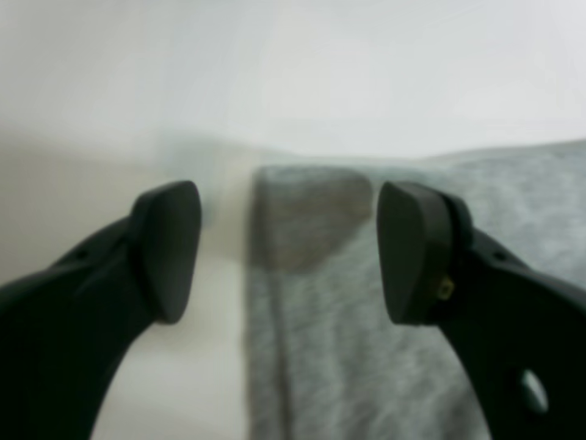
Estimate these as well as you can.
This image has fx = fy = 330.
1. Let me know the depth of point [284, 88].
11.9 centimeters
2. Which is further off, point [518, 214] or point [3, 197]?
Point [518, 214]
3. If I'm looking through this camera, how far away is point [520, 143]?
13.3 centimeters
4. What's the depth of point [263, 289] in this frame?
11.8 centimeters
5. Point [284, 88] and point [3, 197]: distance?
9.9 centimeters
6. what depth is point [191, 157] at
11.4 centimeters
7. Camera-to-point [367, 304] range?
12.4 centimeters
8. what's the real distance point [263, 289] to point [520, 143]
11.8 centimeters
